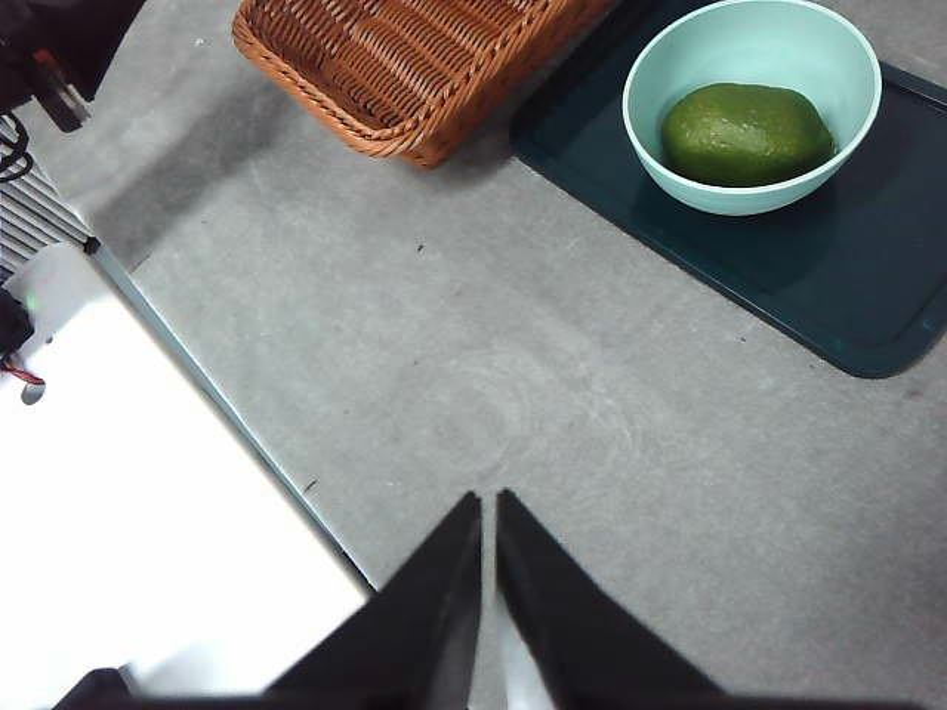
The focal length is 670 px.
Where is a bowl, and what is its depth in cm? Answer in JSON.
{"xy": [666, 76], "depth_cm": 36.4}
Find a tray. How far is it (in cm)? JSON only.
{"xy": [829, 266], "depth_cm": 34.5}
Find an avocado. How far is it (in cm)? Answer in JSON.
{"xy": [743, 133], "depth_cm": 32.7}
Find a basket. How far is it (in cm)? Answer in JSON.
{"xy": [401, 61], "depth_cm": 46.7}
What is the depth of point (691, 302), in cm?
36.0
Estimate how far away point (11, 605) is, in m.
0.40
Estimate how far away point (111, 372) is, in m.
0.44
